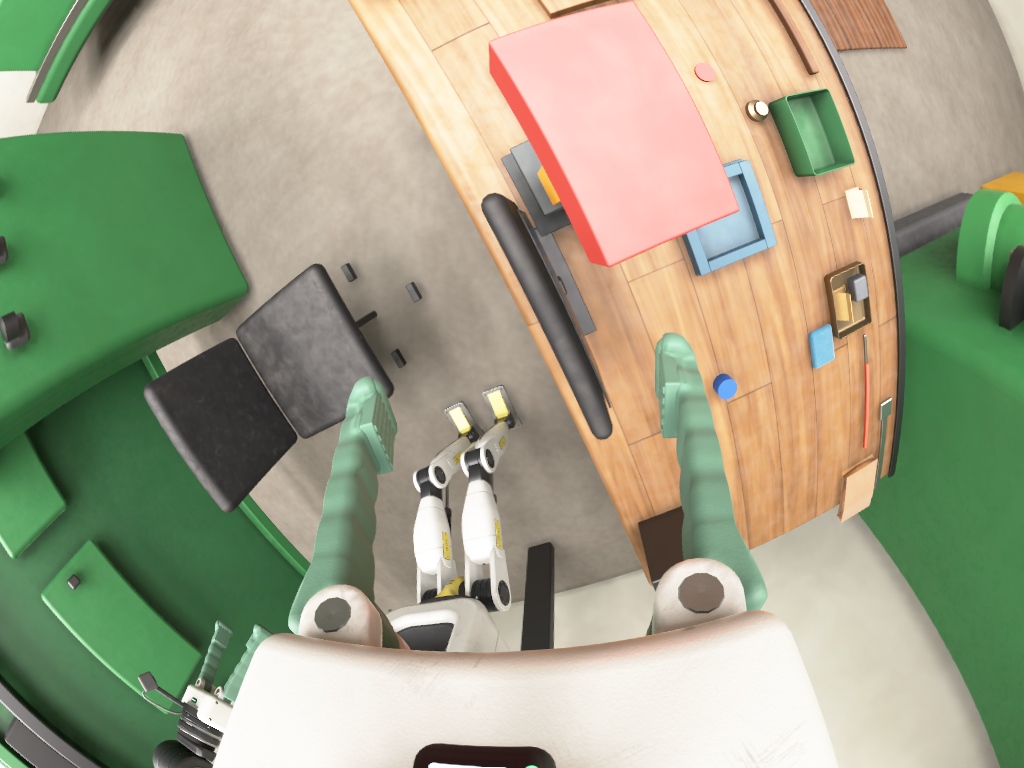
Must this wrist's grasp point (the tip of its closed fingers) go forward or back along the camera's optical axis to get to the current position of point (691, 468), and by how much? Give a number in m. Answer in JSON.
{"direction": "back", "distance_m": 0.080}

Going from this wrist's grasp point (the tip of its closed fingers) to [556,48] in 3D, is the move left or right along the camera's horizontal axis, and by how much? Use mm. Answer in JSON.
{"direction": "right", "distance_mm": 20}

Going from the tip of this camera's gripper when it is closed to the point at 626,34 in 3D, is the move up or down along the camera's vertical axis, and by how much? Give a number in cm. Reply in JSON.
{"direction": "up", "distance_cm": 19.6}

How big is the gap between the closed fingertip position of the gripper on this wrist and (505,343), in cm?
146.9

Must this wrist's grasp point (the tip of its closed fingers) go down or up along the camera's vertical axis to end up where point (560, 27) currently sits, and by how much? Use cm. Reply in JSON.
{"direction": "up", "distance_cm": 19.5}

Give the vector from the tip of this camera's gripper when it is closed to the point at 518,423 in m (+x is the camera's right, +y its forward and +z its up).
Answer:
(0.026, 1.586, -0.181)

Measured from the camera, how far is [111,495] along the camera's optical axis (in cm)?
93.0

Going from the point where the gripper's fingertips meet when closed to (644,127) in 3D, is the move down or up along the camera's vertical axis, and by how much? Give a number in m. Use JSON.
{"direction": "up", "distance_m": 0.139}

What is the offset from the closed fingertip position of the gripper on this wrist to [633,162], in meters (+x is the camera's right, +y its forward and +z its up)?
(0.062, 0.000, 0.119)

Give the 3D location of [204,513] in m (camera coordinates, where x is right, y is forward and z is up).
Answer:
(-1.472, 1.365, -0.620)

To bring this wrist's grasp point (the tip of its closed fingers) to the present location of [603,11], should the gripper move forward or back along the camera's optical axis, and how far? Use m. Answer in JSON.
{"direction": "back", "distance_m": 0.036}

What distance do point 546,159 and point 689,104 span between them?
9.2cm

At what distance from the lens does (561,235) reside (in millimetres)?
650

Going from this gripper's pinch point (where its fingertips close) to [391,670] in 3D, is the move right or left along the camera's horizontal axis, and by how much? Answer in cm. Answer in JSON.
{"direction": "left", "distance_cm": 2.3}

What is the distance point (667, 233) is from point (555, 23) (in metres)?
0.14

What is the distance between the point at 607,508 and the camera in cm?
196.8

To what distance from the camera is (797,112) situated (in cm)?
48.1

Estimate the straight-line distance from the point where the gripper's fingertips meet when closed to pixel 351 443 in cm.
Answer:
7.9

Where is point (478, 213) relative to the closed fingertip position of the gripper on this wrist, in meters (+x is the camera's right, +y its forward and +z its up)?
(-0.063, 0.468, 0.305)

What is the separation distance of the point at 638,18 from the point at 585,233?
14.3 centimetres
